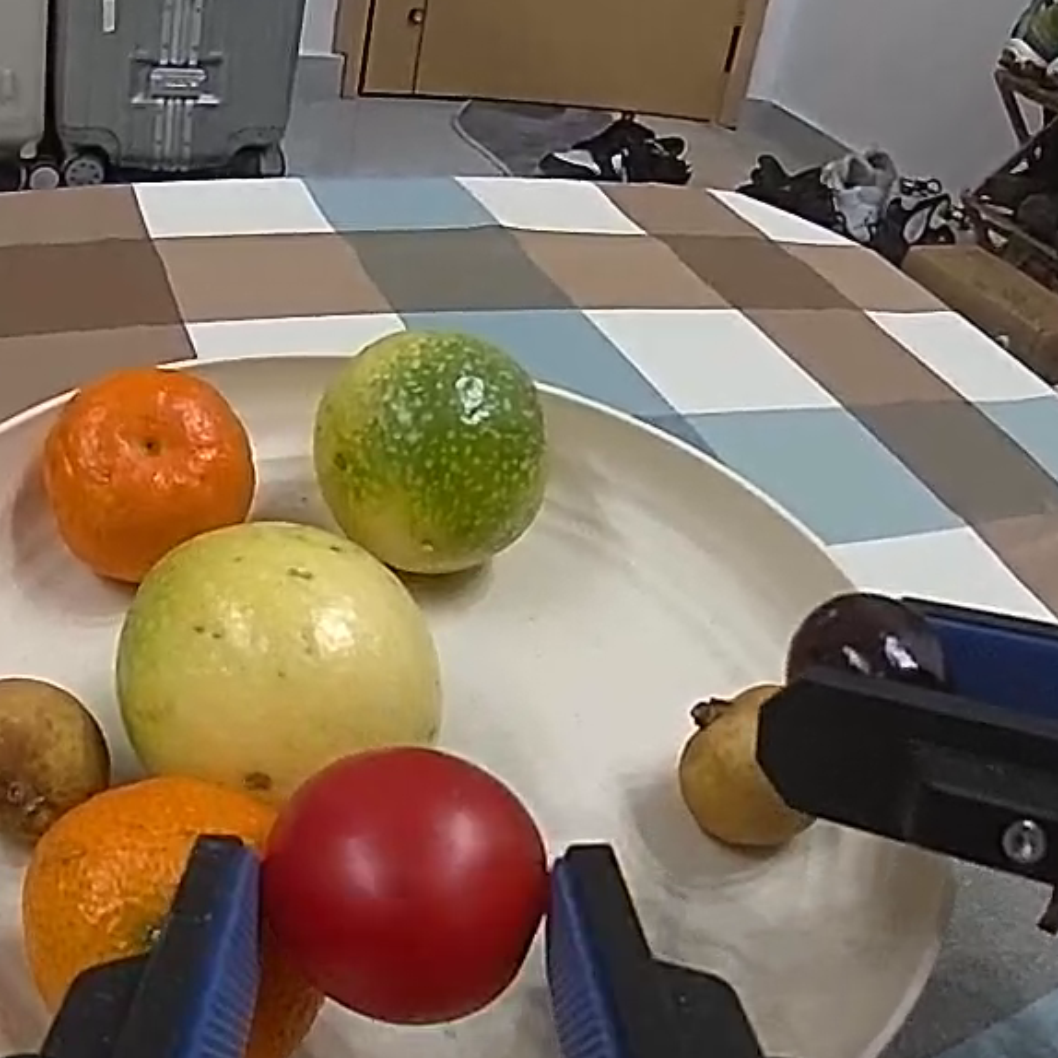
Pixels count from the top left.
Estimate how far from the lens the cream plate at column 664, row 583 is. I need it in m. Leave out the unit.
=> 0.301
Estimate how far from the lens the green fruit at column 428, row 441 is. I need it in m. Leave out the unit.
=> 0.262
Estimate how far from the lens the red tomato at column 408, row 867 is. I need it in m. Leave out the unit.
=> 0.123
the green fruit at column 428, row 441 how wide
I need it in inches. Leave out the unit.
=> 2.2
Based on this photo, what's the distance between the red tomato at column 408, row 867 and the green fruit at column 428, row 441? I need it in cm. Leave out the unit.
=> 15.2
